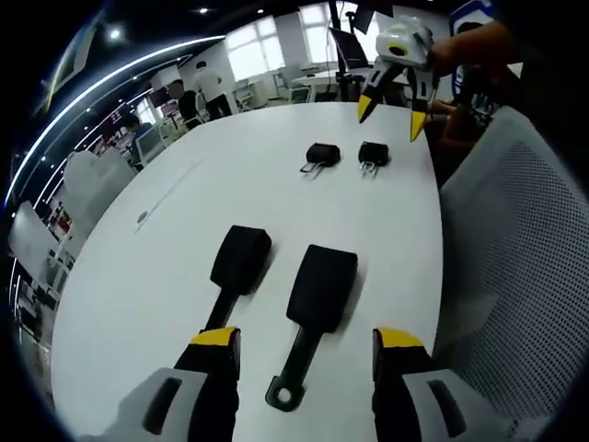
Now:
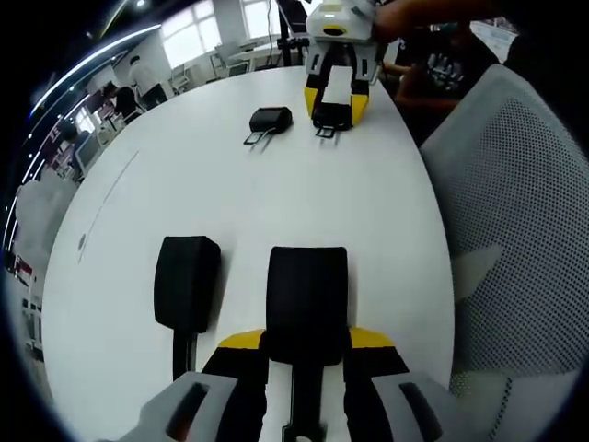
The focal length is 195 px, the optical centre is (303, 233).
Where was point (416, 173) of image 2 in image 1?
[432, 208]
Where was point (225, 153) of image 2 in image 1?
[284, 174]
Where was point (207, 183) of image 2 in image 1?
[268, 195]
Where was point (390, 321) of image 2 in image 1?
[384, 315]
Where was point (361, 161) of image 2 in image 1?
[388, 195]
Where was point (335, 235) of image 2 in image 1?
[356, 246]
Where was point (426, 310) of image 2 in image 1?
[415, 314]
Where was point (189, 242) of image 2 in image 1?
[250, 232]
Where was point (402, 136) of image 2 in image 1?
[428, 177]
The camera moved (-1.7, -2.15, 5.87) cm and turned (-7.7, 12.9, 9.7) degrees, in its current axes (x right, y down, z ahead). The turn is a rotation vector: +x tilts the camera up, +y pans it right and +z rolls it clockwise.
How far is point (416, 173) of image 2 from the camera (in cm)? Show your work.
Match in image 1: (432, 208)
Lens distortion: too large to triangulate
Depth ≈ 18.5 cm
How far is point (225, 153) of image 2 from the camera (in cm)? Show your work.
Match in image 1: (284, 174)
Lens distortion: too large to triangulate
Depth ≈ 22.7 cm
